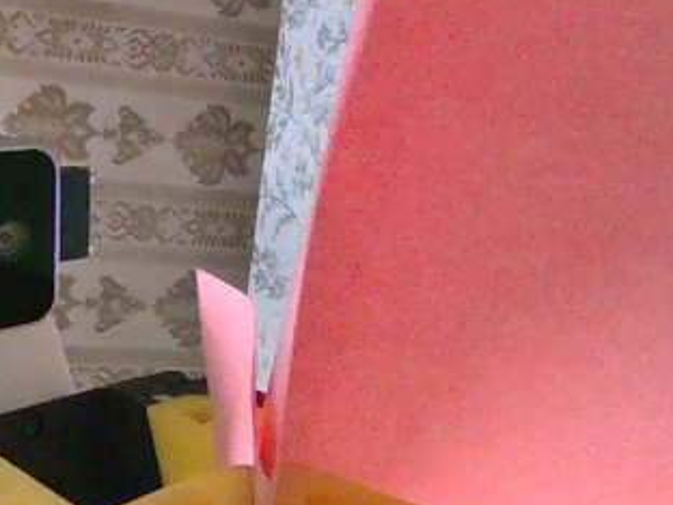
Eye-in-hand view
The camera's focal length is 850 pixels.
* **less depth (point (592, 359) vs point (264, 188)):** Point (592, 359)
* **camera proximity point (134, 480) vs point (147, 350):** Point (134, 480)
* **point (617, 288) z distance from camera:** 14.5 cm
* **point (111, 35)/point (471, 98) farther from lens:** Point (111, 35)
